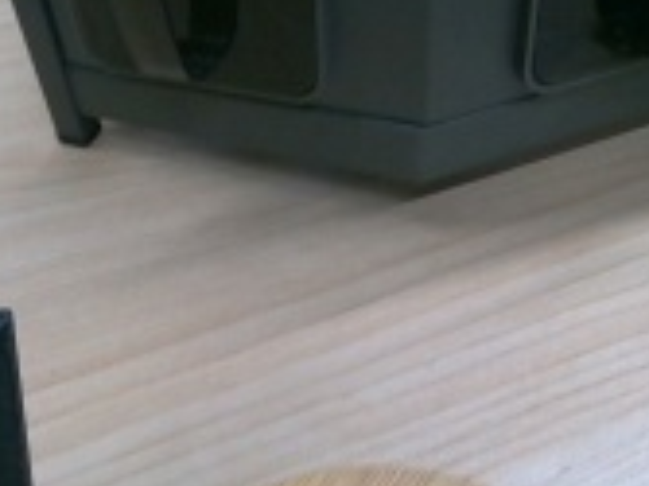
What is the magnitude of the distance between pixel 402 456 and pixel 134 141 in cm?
16.2

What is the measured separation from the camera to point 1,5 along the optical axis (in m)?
0.389

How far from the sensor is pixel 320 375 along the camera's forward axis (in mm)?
232

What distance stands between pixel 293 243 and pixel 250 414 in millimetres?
67

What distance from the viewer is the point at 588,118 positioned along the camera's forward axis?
271 mm

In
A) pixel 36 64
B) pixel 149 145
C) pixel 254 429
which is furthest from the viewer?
pixel 149 145

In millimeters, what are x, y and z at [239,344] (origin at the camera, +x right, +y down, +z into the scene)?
(-25, 29, 241)

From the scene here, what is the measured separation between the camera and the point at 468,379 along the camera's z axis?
230 mm

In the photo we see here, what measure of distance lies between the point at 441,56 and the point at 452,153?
3.4cm

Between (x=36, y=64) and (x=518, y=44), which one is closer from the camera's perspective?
(x=518, y=44)

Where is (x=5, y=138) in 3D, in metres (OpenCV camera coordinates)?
(-0.119, -0.039, 0.314)

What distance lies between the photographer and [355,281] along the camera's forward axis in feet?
0.844

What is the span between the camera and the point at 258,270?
262mm

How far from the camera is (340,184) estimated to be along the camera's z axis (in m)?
0.291

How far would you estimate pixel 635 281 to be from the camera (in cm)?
25.6

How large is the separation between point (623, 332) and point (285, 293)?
0.324 feet

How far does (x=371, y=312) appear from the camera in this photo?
0.815ft

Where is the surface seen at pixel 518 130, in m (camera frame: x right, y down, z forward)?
(0.059, -0.034, 0.260)

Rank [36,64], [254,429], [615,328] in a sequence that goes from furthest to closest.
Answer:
[36,64]
[615,328]
[254,429]

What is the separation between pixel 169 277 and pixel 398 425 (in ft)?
0.286

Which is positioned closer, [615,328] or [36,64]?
[615,328]

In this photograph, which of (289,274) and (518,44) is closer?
(518,44)

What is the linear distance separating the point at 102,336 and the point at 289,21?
10.4cm
